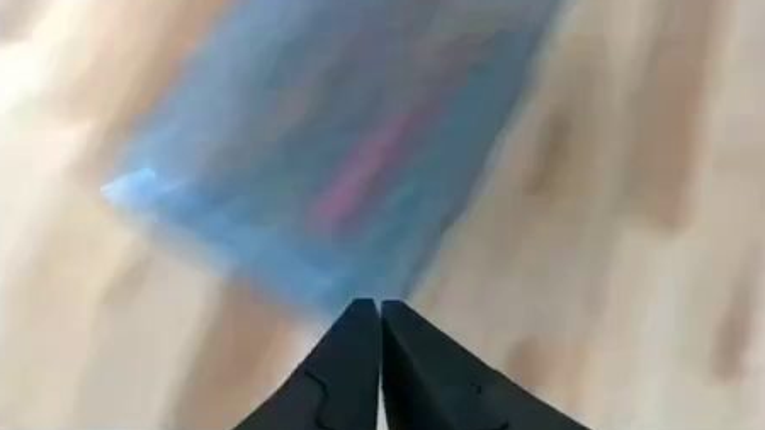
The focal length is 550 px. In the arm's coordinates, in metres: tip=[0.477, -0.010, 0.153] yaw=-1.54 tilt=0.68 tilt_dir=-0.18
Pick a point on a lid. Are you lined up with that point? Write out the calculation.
Lid: at (366, 179)
Going straight down, the gripper lands at: (308, 376)
Gap right in the image ≈ 0.018 m
Gap up in the image ≈ 0.075 m
Image right, in the arm's axes = (cos(yaw), sin(yaw)) = (cos(-1.54), sin(-1.54)) = (0.031, -1.000)
Image up, in the arm's axes = (-sin(yaw), cos(yaw)) = (1.000, 0.031)
Move = gap right × image right + gap up × image up = 0.018 × (0.031, -1.000) + 0.075 × (1.000, 0.031) = (0.076, -0.016) m
Target = tip + move = (0.477, -0.010) + (0.076, -0.016) = (0.553, -0.026) m
Length of the move = √(0.076² + (-0.016)²) = 0.078 m
Lined up (within 0.02 m)? 0.078 ≥ 0.02, so no
